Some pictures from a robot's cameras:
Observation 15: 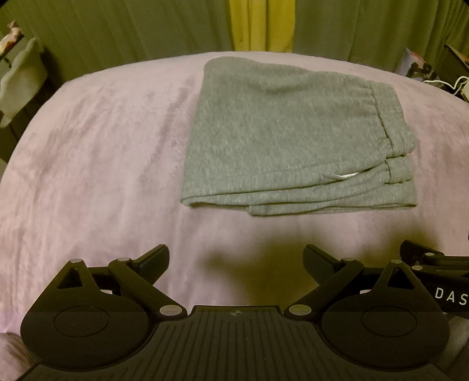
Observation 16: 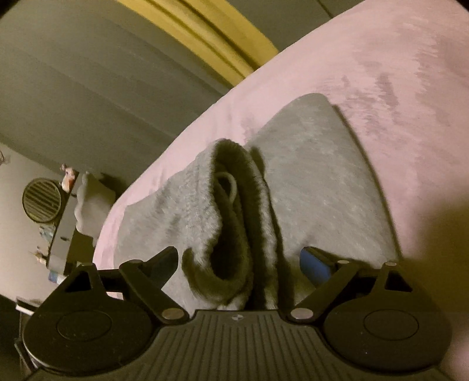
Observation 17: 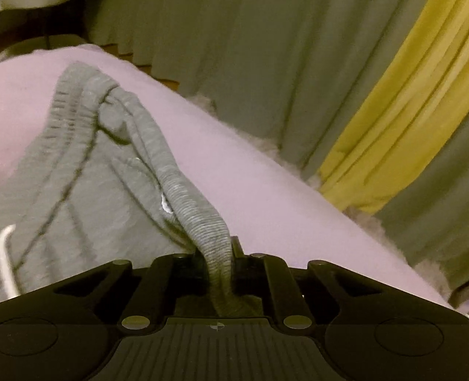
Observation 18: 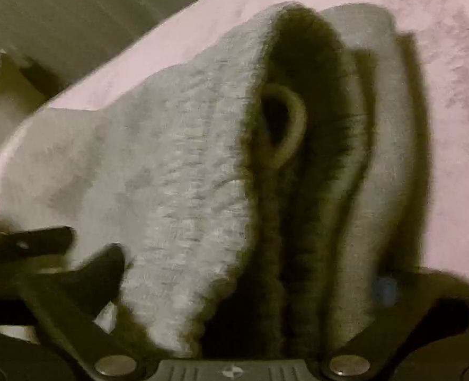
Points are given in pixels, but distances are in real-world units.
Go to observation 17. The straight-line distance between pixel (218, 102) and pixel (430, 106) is 868 millimeters.
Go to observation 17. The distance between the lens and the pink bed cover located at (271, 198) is 308 millimeters.
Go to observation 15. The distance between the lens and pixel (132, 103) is 402 millimeters.
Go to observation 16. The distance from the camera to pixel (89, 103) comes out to 1019 millimeters.
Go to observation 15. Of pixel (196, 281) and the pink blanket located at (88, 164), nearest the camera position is pixel (196, 281).
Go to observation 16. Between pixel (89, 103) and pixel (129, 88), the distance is 327 millimeters.
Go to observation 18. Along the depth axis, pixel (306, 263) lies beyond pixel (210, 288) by 24 millimeters.
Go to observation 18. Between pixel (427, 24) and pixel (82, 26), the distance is 1506 millimeters.
